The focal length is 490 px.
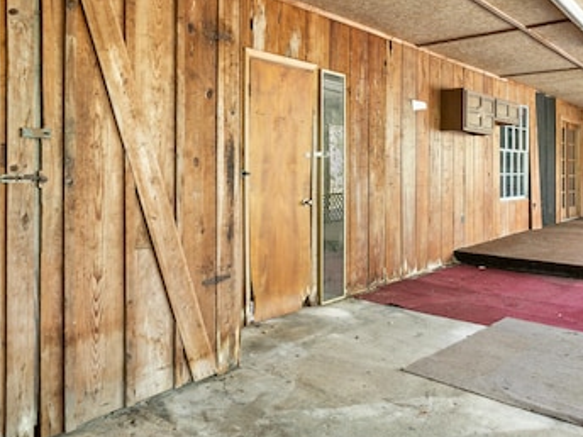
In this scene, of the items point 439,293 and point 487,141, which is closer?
point 439,293

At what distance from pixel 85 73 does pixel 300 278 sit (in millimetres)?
2557

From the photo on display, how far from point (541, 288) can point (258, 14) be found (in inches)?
151

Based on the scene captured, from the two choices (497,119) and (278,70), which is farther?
(497,119)

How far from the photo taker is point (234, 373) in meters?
3.02

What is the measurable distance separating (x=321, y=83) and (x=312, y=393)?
104 inches

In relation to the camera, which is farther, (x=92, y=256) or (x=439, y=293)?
(x=439, y=293)

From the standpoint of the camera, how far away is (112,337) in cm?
254

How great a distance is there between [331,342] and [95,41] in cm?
241

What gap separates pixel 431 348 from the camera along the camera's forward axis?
334 centimetres

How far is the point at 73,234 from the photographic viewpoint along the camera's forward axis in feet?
7.75

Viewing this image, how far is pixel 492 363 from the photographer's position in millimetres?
3034

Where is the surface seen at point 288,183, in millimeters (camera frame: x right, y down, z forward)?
(-12, -307, 4127)

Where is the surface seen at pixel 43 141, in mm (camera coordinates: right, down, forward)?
(-1103, -354, 2230)

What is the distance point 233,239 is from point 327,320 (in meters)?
1.35

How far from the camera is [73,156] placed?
7.61 ft

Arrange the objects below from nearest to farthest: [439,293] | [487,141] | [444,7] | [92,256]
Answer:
1. [92,256]
2. [444,7]
3. [439,293]
4. [487,141]

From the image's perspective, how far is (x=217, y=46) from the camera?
2.82 meters

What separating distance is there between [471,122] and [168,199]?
4.54 m

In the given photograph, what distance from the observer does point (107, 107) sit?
7.88ft

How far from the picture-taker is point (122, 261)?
2546mm

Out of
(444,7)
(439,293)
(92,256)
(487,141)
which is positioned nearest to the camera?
(92,256)

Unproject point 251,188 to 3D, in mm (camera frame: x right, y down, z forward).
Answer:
(-305, -246, 3863)
